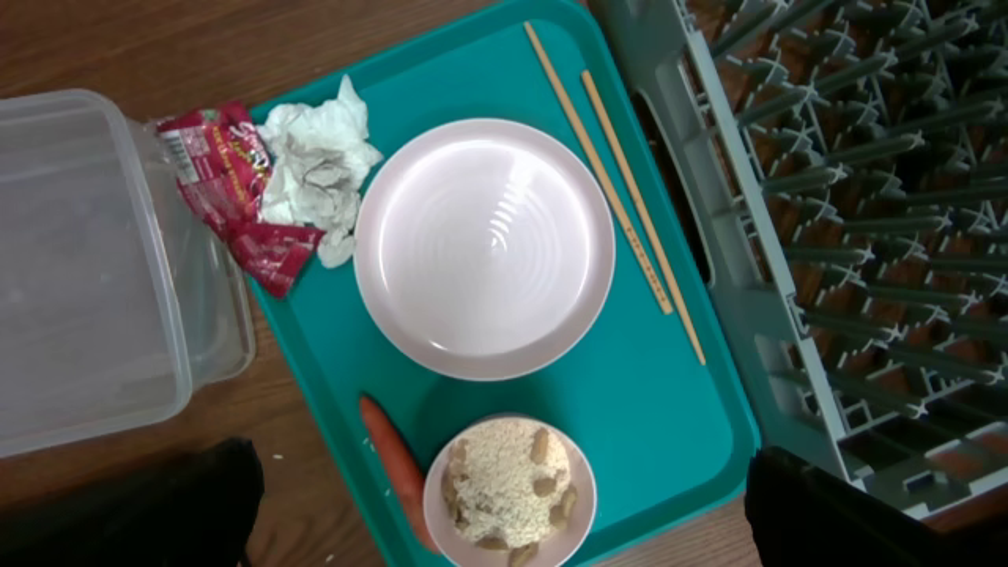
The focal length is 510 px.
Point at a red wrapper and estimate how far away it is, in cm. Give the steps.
Location: (211, 139)
Edge pixels: (189, 114), (294, 279)
Apparent size = √((294 - 189)² + (279 - 114)²) = 196 px
True size ≈ 12.3 cm
Depth = focal length × true size / apparent size = 510 × 12.3 / 196 = 32.0 cm
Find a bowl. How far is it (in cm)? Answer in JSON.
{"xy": [561, 544], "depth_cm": 37.0}
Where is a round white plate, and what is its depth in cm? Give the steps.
Location: (484, 257)
Edge pixels: (484, 120), (484, 378)
Apparent size = 378 - 120 = 258 px
True size ≈ 18.5 cm
Depth = focal length × true size / apparent size = 510 × 18.5 / 258 = 36.6 cm
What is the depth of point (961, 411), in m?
0.368
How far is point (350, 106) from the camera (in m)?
0.360
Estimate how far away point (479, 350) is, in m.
0.387
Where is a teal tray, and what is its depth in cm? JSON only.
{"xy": [649, 408], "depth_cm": 40.0}
